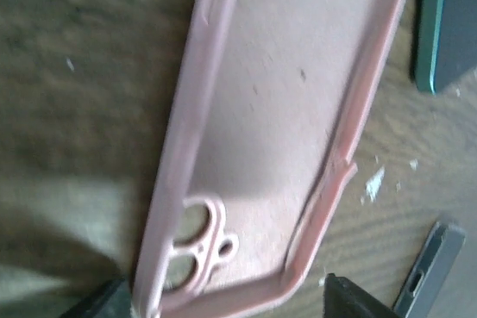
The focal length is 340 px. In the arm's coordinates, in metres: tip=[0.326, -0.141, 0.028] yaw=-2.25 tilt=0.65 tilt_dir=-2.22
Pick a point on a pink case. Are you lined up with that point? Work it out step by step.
Pink case: pixel (262, 135)
Where the gripper would land if it went straight down: (186, 260)
Offset right in the image ≈ 0.030 m
Offset up in the image ≈ 0.037 m
Image right, in the arm's axes = (cos(yaw), sin(yaw)) = (cos(-2.25), sin(-2.25)) = (-0.628, -0.778)
Image up, in the arm's axes = (-sin(yaw), cos(yaw)) = (0.778, -0.628)
Move = offset right × image right + offset up × image up = 0.030 × (-0.628, -0.778) + 0.037 × (0.778, -0.628) = (0.010, -0.047) m
Target = tip + move = (0.326, -0.141) + (0.010, -0.047) = (0.336, -0.188) m
Distance to move = √(0.010² + (-0.047)²) = 0.048 m
Lined up (within 0.02 m)? 0.048 ≥ 0.02, so no
